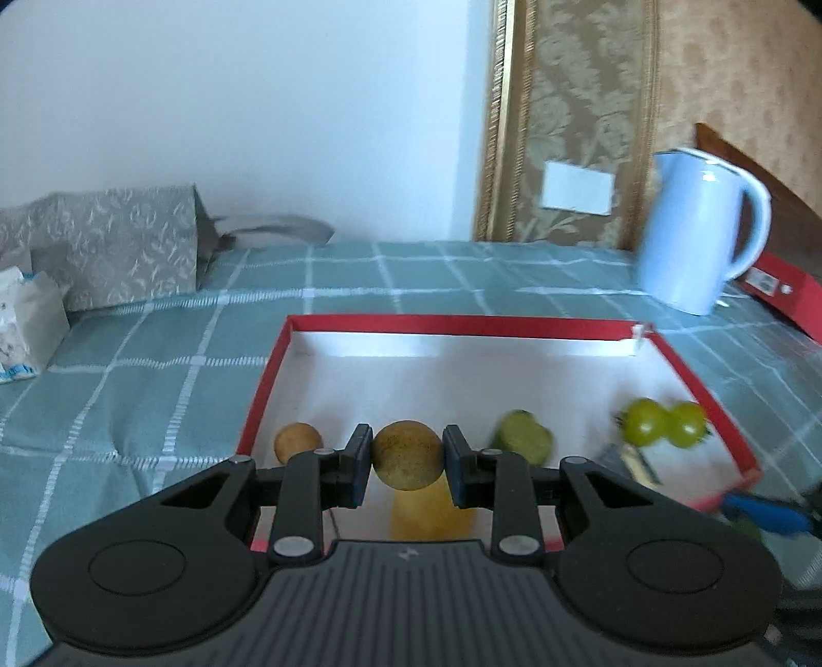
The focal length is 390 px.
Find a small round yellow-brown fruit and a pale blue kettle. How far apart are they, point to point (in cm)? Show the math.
Small round yellow-brown fruit: at (406, 452), depth ≈ 12.8 cm
Pale blue kettle: at (686, 260), depth ≈ 43.0 cm
Offset across the image ≈ 42.2 cm
Depth offset = 43.0 − 12.8 = 30.2 cm
Total distance = √(offset across the image² + depth offset²) = √(42.2² + 30.2²) = 51.9 cm
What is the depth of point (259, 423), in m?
0.20
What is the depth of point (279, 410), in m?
0.23
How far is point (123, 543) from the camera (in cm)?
5.0
